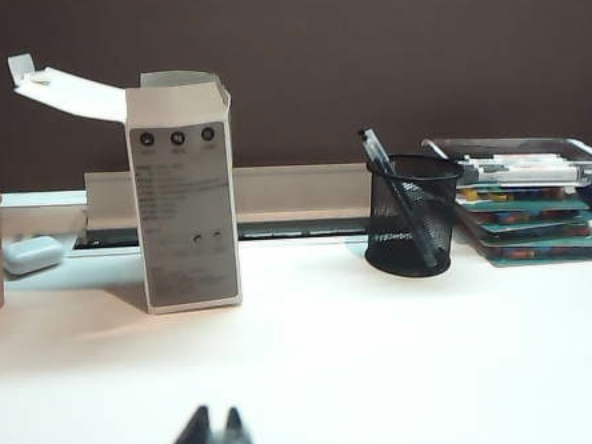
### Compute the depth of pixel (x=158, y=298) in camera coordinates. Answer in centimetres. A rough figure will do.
50 cm

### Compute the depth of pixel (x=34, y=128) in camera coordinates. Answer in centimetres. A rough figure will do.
69 cm

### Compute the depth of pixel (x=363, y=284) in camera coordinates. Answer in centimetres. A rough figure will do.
56 cm

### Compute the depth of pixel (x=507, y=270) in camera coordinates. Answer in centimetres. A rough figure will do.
59 cm

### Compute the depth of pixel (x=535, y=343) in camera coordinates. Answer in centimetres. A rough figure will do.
47 cm

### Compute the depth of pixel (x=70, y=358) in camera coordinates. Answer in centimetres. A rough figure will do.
45 cm

